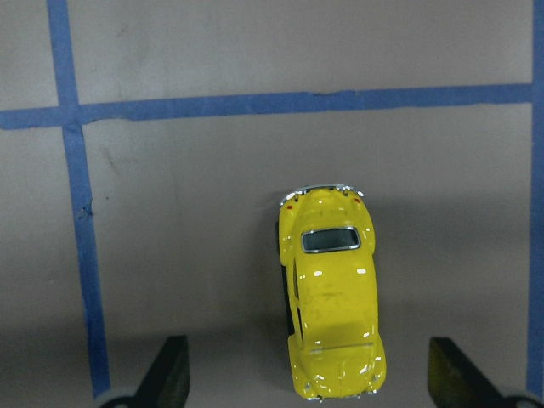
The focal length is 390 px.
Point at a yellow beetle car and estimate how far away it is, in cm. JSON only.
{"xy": [325, 229], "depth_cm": 17.2}
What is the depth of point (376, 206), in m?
0.20
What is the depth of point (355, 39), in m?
0.19
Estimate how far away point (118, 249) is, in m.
0.20
